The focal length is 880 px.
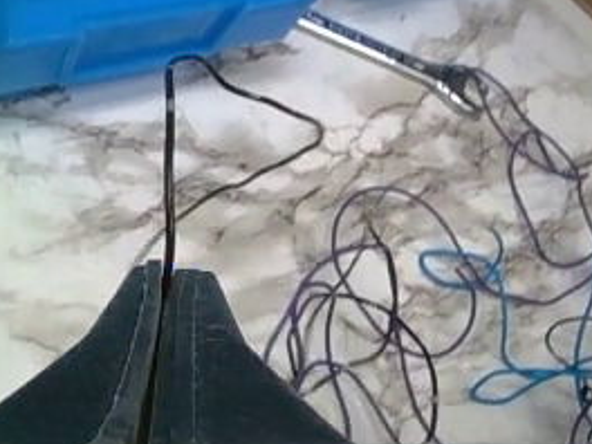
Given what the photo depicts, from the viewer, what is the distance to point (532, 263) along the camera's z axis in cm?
43.1

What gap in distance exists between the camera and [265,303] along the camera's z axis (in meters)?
0.34

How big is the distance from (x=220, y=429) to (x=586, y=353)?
1.216ft

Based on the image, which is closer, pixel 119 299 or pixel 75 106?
pixel 119 299

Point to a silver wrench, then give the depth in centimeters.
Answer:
[386, 57], 43.8 centimeters

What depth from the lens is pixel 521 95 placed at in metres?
0.49

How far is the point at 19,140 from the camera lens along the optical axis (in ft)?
1.04

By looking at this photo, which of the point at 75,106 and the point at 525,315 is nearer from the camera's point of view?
the point at 75,106

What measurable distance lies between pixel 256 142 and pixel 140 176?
0.06 meters

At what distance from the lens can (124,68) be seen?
0.33 metres

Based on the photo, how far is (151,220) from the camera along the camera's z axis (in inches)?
13.05

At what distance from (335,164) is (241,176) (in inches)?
2.00

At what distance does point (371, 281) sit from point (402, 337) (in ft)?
0.09

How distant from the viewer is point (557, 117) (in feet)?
1.63

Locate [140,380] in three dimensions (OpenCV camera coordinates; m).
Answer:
(-0.017, 0.017, 0.094)

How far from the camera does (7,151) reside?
313 mm

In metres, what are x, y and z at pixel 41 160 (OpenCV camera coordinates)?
(-0.094, -0.023, 0.318)

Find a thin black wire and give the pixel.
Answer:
(171,151)

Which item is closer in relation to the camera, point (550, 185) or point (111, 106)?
point (111, 106)
